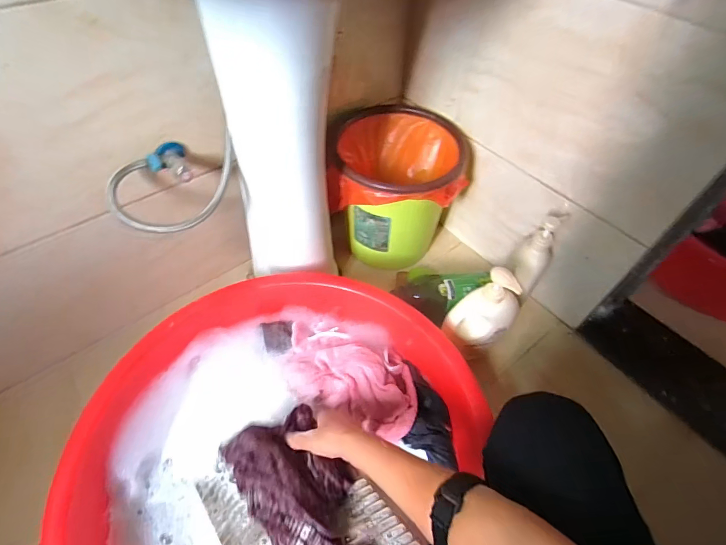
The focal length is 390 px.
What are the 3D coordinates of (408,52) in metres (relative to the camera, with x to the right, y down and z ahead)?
(0.095, -0.464, 0.828)

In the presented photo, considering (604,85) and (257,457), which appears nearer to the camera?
(257,457)

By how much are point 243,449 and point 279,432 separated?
5.3 centimetres

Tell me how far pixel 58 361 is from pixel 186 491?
42.1cm

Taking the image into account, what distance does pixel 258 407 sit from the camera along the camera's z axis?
646mm

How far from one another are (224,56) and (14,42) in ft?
0.757

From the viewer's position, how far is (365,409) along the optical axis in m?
0.609

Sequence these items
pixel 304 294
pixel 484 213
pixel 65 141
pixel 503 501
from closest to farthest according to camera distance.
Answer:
pixel 503 501, pixel 65 141, pixel 304 294, pixel 484 213

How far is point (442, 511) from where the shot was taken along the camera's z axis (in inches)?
13.45

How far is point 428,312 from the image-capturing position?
78.7cm

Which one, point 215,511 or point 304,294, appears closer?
point 215,511

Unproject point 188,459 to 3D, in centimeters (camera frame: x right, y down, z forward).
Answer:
(-26.9, 28.7, 60.4)

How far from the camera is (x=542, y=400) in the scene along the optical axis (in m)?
0.436

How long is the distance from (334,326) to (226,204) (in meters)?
0.356

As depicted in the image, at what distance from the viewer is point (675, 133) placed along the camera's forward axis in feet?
1.834

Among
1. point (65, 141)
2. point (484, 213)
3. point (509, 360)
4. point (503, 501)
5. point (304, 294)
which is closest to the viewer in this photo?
point (503, 501)

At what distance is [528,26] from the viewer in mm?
630

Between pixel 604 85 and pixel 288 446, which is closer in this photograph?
pixel 288 446

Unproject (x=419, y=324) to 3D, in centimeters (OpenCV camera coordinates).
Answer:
(9.5, 8.7, 65.7)

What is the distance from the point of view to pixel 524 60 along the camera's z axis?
2.157 feet

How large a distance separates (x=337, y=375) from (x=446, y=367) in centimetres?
17.9

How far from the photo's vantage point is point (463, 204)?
954mm

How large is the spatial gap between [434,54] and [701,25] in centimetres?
44.5
